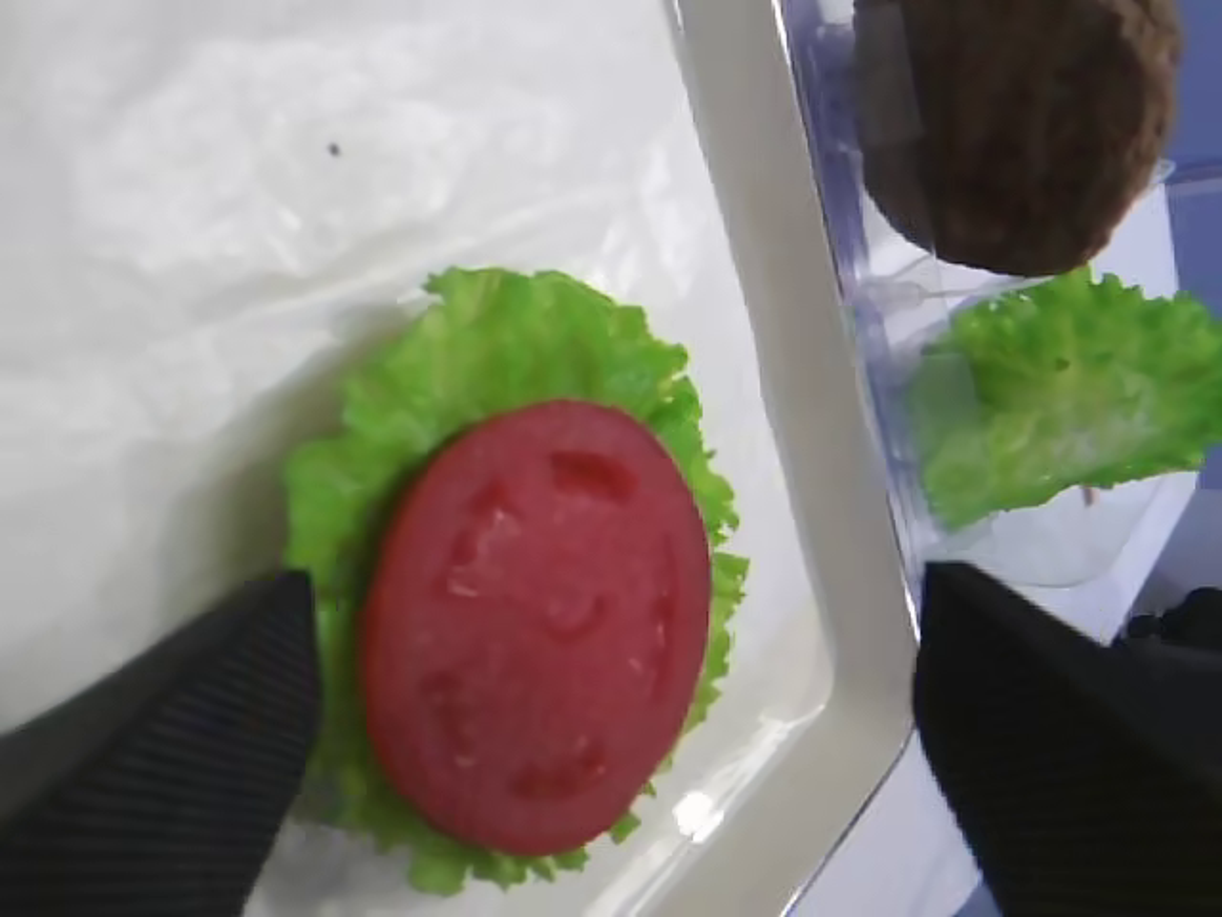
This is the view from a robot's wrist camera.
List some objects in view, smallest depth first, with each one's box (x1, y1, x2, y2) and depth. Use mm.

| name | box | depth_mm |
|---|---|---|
| white tray | [0, 0, 915, 917] | 159 |
| red tomato slice | [363, 401, 710, 856] | 173 |
| green lettuce leaf | [286, 269, 747, 894] | 175 |
| brown burger patty | [855, 0, 1182, 277] | 267 |
| clear plastic container | [785, 0, 1159, 588] | 294 |
| green lettuce leaf | [907, 269, 1222, 529] | 312 |

